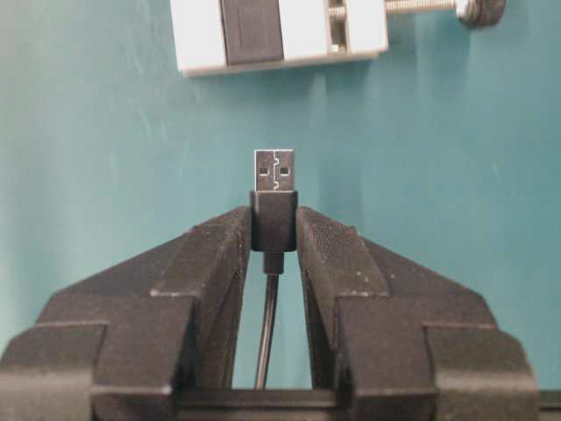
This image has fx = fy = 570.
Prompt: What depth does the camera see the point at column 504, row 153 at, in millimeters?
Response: 246 millimeters

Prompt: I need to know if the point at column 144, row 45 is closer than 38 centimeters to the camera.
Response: Yep

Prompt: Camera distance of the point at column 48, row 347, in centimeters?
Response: 7.3 centimeters

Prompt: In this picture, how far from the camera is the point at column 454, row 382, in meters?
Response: 0.069 meters

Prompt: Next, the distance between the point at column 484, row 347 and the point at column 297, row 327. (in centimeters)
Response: 18.0 centimeters

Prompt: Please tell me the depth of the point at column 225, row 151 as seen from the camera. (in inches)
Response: 9.3 inches

